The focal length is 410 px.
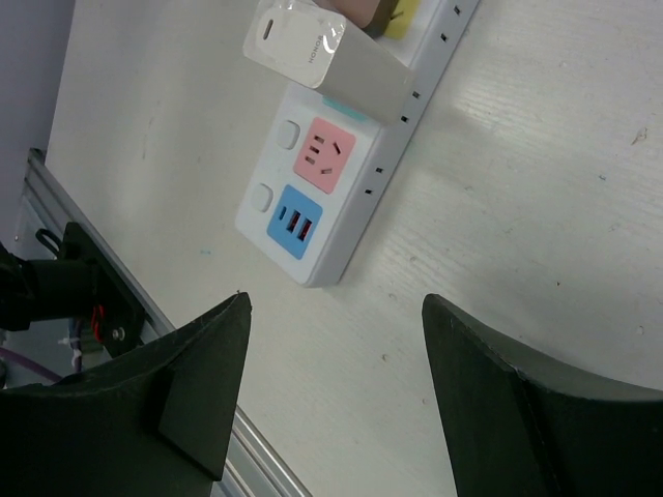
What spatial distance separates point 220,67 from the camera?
33.0 centimetres

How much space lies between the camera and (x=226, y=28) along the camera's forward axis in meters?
0.325

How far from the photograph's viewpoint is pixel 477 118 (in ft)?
0.664

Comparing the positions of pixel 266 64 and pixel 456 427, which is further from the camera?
pixel 266 64

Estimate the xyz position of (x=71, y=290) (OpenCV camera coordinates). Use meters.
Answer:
(-0.271, 0.036, 0.407)

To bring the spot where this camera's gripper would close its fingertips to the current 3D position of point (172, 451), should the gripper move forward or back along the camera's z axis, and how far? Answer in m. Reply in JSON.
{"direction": "back", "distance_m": 0.068}

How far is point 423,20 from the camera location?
0.619ft

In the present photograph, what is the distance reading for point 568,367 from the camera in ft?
0.271

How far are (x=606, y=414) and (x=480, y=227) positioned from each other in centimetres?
16.2

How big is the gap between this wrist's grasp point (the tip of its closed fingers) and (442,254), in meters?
0.086

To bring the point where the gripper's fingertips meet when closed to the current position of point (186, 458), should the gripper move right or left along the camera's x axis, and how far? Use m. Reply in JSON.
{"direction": "left", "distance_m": 0.032}

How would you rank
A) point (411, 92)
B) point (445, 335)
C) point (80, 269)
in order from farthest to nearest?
point (80, 269) → point (411, 92) → point (445, 335)

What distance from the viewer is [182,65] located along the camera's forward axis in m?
0.364

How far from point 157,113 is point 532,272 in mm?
363

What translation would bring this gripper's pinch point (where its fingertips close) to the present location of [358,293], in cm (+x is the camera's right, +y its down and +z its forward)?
(1.3, 0.5, 9.6)

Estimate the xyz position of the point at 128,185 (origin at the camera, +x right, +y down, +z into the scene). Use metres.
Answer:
(-0.221, -0.073, 0.425)

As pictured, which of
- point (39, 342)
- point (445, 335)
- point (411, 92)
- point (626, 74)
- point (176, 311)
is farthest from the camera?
point (39, 342)

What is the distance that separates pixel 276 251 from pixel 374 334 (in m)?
0.076

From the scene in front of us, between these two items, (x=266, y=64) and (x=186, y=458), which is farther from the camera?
(x=266, y=64)

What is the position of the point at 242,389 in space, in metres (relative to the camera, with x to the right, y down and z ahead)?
(-0.074, 0.103, 0.311)

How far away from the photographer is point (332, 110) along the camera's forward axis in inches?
8.66

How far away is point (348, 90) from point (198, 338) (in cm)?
11.6

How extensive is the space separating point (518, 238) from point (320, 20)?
127mm

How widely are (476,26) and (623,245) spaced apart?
0.416ft

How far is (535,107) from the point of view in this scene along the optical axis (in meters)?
0.186

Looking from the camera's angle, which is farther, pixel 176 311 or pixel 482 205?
pixel 176 311

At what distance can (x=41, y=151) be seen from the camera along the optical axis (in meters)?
0.602
